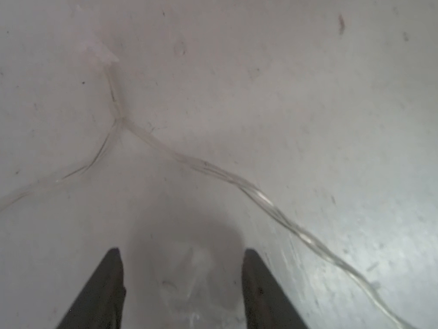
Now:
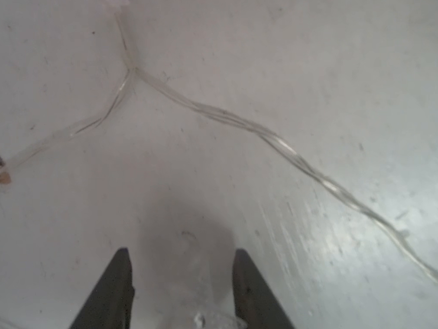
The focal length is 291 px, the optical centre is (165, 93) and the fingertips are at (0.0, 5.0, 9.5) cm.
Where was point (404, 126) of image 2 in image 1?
[372, 181]
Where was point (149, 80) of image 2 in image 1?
[135, 130]
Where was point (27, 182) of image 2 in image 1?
[9, 227]
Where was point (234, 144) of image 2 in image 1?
[214, 194]
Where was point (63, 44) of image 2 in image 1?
[54, 93]
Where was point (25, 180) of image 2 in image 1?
[7, 225]
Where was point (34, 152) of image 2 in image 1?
[18, 197]
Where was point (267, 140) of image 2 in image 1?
[246, 192]
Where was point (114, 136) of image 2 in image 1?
[98, 183]
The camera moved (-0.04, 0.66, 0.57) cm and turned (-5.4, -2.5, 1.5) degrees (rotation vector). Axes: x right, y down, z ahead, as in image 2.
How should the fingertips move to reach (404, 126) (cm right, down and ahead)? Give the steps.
Match in image 1: (372, 181)
Lens distortion: small, but non-square pixels can throw off triangulation
Depth ≈ 8.4 cm
Right of the camera = (x - centre x) × depth / focal length = (404 - 165) × 8.4 / 291 = 6.9 cm
Down from the camera = (y - centre y) × depth / focal length = (126 - 93) × 8.4 / 291 = 1.0 cm
From the fingertips = (right, down, depth) - fingertips = (6.9, 1.0, 8.4) - (0.0, 5.0, 9.5) = (6.9, -4.0, -1.1) cm
Between the fingers? no
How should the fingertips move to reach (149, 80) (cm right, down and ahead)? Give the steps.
Match in image 1: (135, 130)
Lens distortion: small, but non-square pixels can throw off triangulation
Depth ≈ 9.9 cm
Right of the camera = (x - centre x) × depth / focal length = (149 - 165) × 9.9 / 291 = -0.5 cm
Down from the camera = (y - centre y) × depth / focal length = (80 - 93) × 9.9 / 291 = -0.4 cm
From the fingertips = (right, down, depth) - fingertips = (-0.5, -0.4, 9.9) - (0.0, 5.0, 9.5) = (-0.5, -5.4, 0.4) cm
Between the fingers? no
